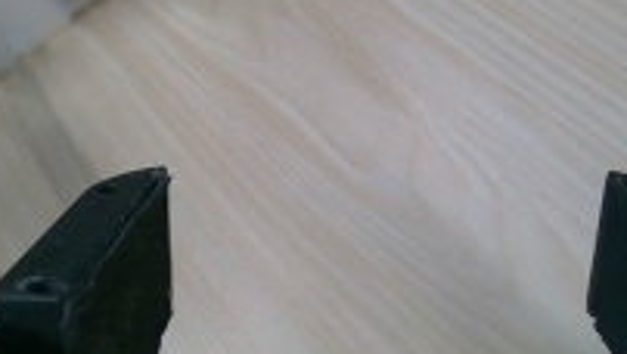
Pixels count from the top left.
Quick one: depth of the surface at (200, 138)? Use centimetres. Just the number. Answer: 27.3
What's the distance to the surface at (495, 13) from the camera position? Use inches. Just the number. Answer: 10.3
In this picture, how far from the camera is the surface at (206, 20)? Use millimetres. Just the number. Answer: 308
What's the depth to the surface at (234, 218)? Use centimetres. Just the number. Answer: 24.9
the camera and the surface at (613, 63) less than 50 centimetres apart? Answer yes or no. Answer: Yes
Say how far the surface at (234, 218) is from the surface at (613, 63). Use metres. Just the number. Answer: 0.146
